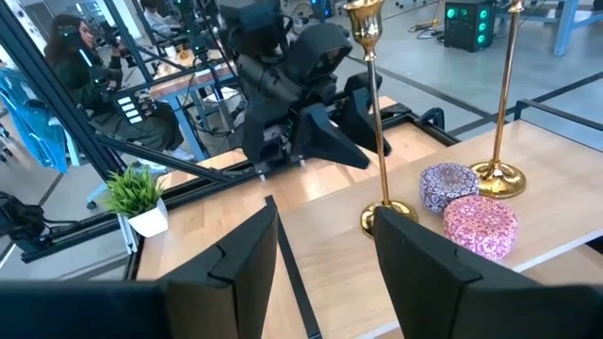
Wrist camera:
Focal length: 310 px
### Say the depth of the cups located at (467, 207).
~30.3 cm

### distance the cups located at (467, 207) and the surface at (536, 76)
~294.8 cm

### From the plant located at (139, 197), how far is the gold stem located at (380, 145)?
~53.5 cm

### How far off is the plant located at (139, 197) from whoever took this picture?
~63.1 cm

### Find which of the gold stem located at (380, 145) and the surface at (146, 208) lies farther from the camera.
The surface at (146, 208)

